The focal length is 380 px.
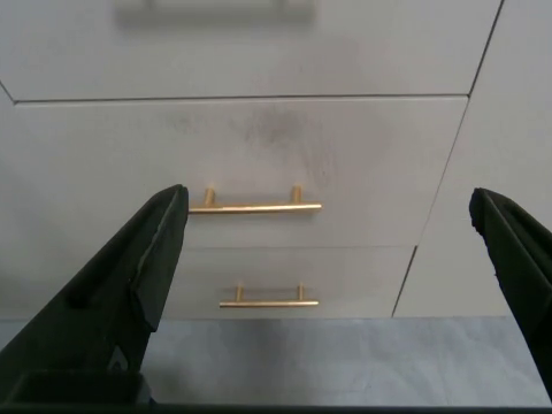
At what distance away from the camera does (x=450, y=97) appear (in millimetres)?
309

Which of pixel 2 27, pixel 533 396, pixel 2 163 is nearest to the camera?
pixel 2 27

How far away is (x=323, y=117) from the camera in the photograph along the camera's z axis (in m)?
0.330

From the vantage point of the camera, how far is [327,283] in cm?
57.9

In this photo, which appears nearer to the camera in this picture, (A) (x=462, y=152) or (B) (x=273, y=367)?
(A) (x=462, y=152)

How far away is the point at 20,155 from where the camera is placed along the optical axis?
1.239 feet

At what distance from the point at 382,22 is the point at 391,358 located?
61.5 cm

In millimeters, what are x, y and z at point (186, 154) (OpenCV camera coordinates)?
(-85, -50, 368)

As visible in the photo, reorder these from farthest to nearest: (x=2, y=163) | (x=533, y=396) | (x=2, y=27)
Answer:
(x=533, y=396) → (x=2, y=163) → (x=2, y=27)

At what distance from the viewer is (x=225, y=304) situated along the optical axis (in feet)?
1.934

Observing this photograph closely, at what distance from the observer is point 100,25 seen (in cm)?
27.4

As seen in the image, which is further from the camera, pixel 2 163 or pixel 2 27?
pixel 2 163

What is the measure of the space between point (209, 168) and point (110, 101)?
0.346 feet

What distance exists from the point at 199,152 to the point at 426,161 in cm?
22.5

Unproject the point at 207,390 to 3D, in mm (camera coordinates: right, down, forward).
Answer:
(-125, 338, 699)

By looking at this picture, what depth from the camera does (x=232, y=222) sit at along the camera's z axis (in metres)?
0.455

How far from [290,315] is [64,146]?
518mm

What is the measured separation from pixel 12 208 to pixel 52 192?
6.5cm

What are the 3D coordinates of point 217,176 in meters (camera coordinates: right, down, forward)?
(-0.059, -0.031, 0.392)

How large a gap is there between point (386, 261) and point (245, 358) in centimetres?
36.3

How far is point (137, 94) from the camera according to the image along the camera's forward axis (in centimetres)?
31.9

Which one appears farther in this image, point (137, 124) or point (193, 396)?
point (193, 396)

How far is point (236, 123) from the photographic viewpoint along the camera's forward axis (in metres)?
0.337
